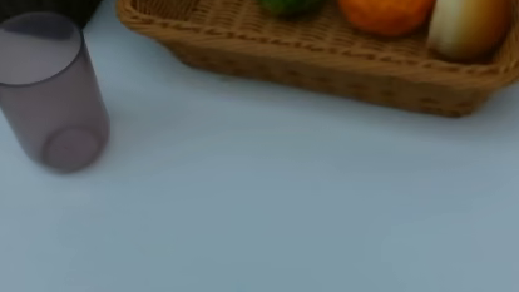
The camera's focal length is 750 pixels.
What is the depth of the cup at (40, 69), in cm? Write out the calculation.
Physical size: about 10.1 cm
Edge pixels: (12, 18), (92, 162)
Apparent size = sqrt((92 - 12)^2 + (162 - 18)^2) = 165 px
Distance from the camera = focal length * physical size / apparent size = 750 * 10.1 / 165 = 45.9 cm
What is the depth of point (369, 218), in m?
0.448
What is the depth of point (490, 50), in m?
0.485
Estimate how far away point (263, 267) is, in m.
0.432
